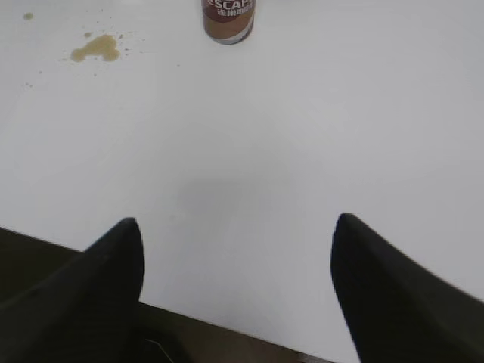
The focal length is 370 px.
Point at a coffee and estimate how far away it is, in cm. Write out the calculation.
Location: (228, 20)
Endpoints: (203, 22), (253, 22)
Span in the image = 253 - 203 = 50 px
True span ~ 5.4 cm
Depth = focal length * true span / span in the image = 370 * 5.4 / 50 = 40.0 cm
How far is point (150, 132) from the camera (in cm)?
36.9
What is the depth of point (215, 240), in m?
0.33
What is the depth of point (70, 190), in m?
0.34
